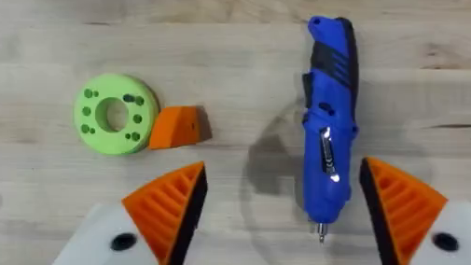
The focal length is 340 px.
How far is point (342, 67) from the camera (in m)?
0.324
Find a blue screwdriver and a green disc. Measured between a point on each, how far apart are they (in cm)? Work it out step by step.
Blue screwdriver: at (331, 78), depth: about 32.5 cm
Green disc: at (112, 88), depth: about 36.2 cm
Difference in the image plane: about 22.7 cm
Depth difference = 36.2 - 32.5 = 3.7 cm
Distance = sqrt(difference in the image plane^2 + depth difference^2) = sqrt(22.7^2 + 3.7^2) = 23.0 cm
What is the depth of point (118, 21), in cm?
37.6
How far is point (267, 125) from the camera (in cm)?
37.2
